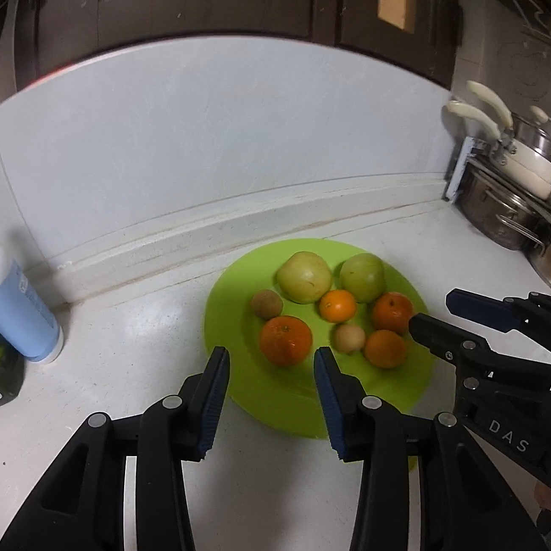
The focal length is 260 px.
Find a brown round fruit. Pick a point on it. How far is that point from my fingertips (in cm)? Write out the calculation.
Where the fingertips would meet: at (271, 356), depth: about 13.1 cm
Brown round fruit: at (266, 303), depth: about 23.0 cm
Forward = object depth - fingertip depth = 23.0 - 13.1 = 9.9 cm
Right of the fingertips: about -0.5 cm
Down from the fingertips: about -2.1 cm
Distance = sqrt(forward^2 + right^2 + down^2) = sqrt(9.9^2 + (-0.5)^2 + (-2.1)^2) = 10.1 cm
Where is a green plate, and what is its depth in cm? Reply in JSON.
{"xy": [280, 396], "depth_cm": 18.4}
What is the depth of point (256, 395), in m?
0.18
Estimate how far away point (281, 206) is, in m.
0.31
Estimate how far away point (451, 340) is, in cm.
11.1
